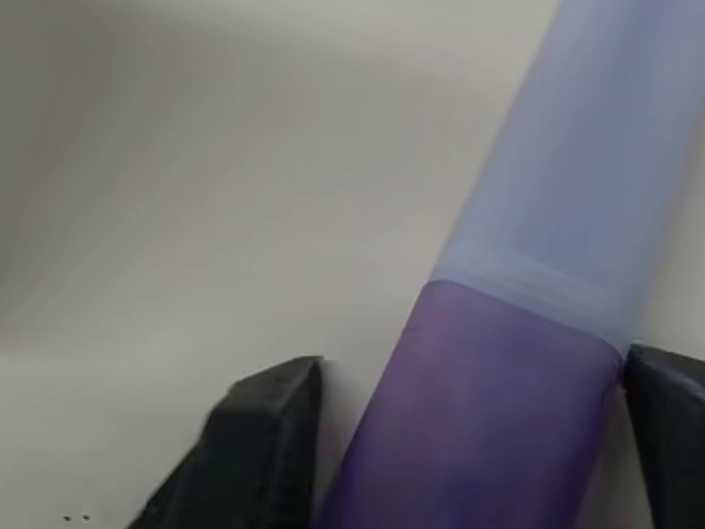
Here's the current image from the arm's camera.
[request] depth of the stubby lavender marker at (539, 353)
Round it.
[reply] 9 centimetres
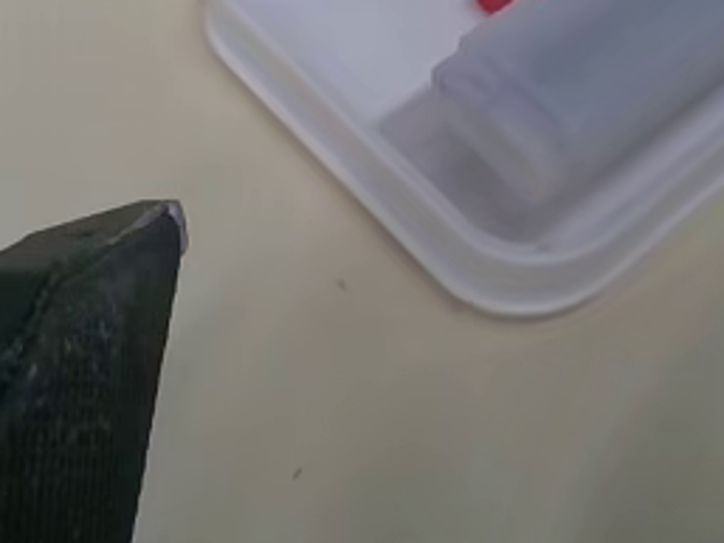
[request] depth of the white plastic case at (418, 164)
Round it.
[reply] 18 centimetres
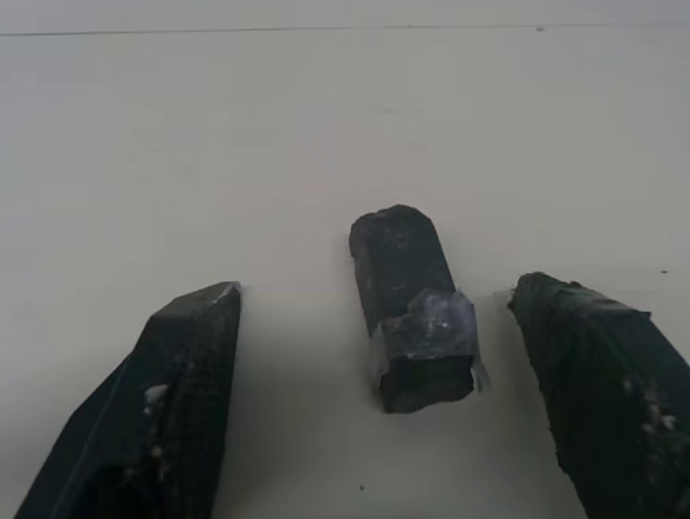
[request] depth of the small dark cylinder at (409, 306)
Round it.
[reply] 9 centimetres
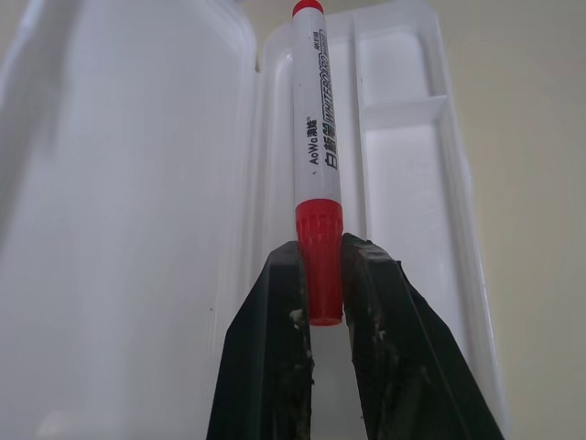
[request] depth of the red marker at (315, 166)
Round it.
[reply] 11 centimetres
